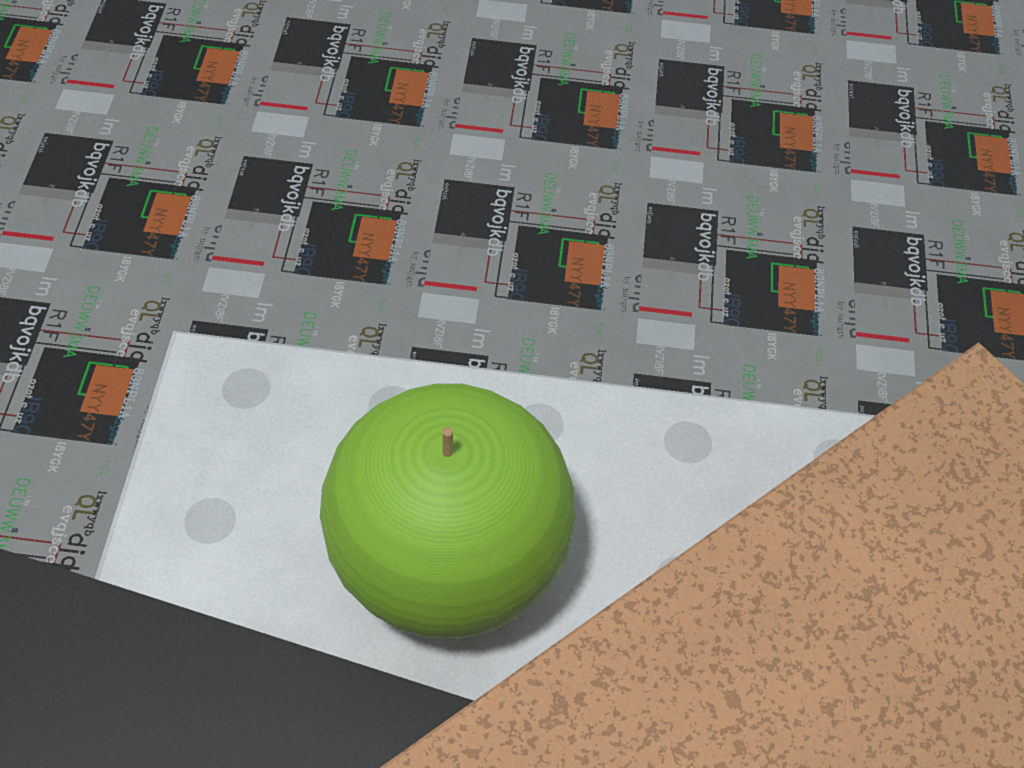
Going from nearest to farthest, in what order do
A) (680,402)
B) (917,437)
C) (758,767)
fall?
(758,767), (917,437), (680,402)

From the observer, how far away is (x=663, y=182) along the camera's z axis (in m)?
1.237

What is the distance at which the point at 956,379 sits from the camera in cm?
30.1

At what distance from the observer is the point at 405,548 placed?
0.300 metres

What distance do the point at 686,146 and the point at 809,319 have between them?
0.229 meters

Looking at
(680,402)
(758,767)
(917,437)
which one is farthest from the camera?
(680,402)

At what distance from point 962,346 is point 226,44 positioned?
2.581ft

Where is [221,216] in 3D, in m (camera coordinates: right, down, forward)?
(-0.272, -0.157, 1.194)

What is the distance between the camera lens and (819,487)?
0.285 m

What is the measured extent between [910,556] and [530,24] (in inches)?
45.36

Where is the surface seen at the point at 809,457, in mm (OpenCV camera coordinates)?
(88, 22, 379)

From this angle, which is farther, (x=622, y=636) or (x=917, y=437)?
(x=917, y=437)

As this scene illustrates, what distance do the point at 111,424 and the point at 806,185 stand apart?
2.250 ft

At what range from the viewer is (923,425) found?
0.294 m

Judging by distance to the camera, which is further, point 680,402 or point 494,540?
point 680,402

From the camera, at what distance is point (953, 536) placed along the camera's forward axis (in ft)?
0.917

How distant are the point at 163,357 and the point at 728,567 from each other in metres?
0.907

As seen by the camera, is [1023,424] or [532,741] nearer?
[532,741]

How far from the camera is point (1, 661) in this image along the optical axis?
1.093 ft

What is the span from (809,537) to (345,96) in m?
1.080

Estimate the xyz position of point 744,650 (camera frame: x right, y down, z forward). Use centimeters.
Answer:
(4.8, 5.5, 26.4)

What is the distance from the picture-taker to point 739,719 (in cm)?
25.6

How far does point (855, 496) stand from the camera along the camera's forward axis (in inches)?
11.17
